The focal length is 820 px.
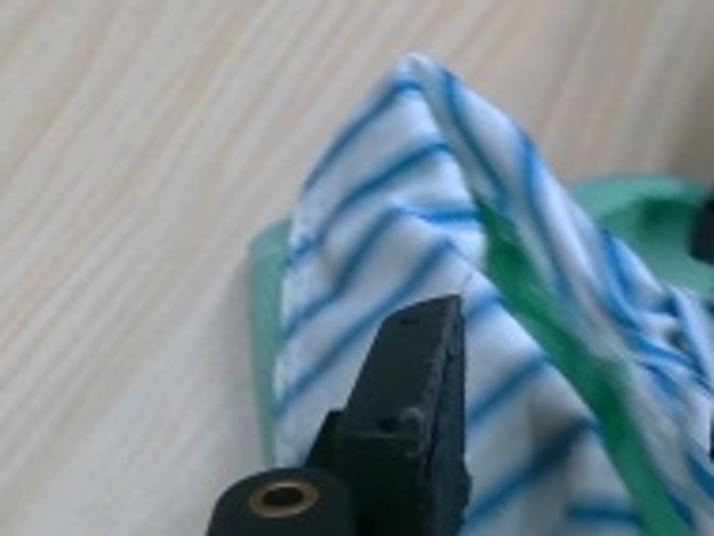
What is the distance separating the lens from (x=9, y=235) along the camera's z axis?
0.230 meters

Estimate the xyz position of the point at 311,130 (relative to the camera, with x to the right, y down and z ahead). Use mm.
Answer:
(-12, -39, 243)

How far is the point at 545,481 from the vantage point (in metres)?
0.133

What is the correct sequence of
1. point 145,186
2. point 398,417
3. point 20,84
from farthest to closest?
point 20,84
point 145,186
point 398,417

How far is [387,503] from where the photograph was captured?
0.238 ft

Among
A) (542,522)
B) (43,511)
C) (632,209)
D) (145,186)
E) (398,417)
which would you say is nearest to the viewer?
(398,417)

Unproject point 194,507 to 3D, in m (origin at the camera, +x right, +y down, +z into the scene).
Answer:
(-0.035, 0.053, 0.189)

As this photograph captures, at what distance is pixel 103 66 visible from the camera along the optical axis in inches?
10.18

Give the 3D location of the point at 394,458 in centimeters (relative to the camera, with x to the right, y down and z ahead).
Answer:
(0.3, 1.7, 7.2)

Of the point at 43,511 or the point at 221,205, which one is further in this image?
the point at 221,205

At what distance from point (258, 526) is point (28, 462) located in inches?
5.79

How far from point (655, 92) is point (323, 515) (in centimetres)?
21.5

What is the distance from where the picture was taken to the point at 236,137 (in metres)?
0.243

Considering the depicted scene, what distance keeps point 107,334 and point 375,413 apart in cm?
15.0

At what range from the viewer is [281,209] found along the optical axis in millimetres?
229

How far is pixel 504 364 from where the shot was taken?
0.464 ft

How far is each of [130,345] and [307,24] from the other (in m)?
0.115

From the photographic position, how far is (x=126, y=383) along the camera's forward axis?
20.6cm

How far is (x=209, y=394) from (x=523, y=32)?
0.486ft

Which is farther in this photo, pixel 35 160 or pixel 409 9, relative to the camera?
pixel 409 9

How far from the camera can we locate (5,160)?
0.242 meters

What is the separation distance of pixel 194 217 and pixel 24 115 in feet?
0.195
